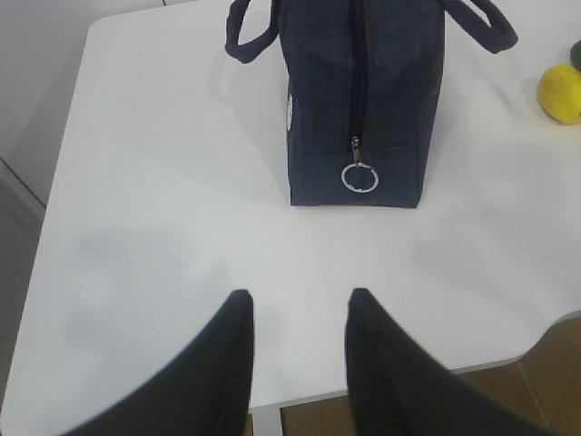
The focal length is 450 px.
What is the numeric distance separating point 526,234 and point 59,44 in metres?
0.64

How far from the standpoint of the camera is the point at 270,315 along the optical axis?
36.0 centimetres

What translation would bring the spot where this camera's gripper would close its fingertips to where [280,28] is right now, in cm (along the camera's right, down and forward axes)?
(-0.9, -15.1, 18.6)

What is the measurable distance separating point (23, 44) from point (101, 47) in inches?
4.69

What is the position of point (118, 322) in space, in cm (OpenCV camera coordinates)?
(-14.3, 10.0, 37.5)

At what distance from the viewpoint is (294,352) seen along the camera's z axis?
0.34 m

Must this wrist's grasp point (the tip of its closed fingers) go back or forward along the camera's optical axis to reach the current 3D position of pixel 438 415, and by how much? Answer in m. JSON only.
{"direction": "back", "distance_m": 0.055}

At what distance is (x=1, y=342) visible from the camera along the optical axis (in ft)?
2.50

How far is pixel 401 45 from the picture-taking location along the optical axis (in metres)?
0.29

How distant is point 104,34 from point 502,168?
533 millimetres

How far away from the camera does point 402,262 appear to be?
373 millimetres

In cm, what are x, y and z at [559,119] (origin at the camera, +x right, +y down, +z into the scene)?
(25.1, -7.8, 42.0)

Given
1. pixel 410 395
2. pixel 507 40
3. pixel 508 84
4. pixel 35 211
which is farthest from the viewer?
pixel 35 211

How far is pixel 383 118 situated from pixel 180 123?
0.27 m

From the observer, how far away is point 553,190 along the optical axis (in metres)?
0.40

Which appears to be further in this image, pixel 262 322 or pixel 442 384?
pixel 262 322

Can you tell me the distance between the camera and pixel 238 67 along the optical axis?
55.2cm

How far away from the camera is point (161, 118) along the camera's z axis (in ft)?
1.68

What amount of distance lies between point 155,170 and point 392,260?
25.8 centimetres

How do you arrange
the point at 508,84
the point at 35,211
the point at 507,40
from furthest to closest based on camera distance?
the point at 35,211, the point at 508,84, the point at 507,40

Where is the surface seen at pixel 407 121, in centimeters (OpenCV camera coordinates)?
(8.5, -6.0, 32.7)

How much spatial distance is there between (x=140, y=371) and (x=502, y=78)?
0.45 meters

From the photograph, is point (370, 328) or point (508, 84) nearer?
point (370, 328)

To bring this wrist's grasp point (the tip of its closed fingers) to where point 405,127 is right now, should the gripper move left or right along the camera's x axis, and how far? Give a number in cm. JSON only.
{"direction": "right", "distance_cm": 8.2}

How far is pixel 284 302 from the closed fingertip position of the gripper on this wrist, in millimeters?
250

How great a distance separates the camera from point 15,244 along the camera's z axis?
0.81 metres

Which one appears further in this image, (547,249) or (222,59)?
(222,59)
